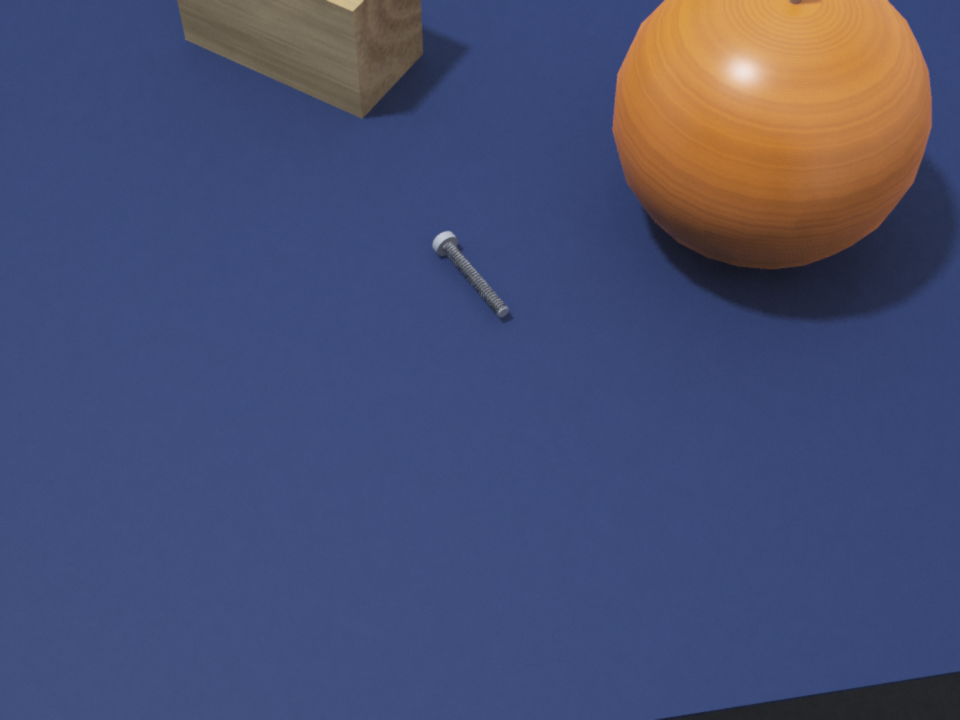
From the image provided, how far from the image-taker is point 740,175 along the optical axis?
282 millimetres

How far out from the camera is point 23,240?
328mm

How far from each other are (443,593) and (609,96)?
14.4 cm

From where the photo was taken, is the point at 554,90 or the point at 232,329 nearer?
the point at 232,329

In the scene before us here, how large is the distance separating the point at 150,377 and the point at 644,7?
16.7 cm

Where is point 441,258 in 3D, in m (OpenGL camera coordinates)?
(-0.009, 0.023, -0.325)

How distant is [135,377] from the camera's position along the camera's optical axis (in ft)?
1.002

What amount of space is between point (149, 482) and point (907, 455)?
156 mm

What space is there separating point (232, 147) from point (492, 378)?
9.4cm

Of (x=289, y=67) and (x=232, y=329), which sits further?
(x=289, y=67)

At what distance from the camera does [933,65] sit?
36.4cm

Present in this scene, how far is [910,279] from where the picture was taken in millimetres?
322

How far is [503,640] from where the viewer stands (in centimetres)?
27.0

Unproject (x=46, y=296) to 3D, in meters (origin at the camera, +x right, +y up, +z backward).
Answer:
(-0.097, 0.014, -0.319)

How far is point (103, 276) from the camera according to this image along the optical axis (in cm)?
32.2

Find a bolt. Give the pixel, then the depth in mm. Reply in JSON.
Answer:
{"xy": [464, 266], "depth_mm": 319}

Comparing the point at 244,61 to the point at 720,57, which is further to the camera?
the point at 244,61

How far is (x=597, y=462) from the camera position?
0.293 metres
